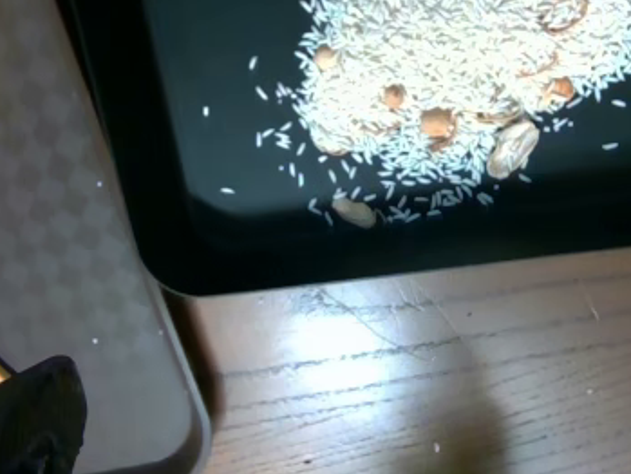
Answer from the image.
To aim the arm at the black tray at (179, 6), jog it 3 inches left and 2 inches up.
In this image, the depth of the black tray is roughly 10 inches.
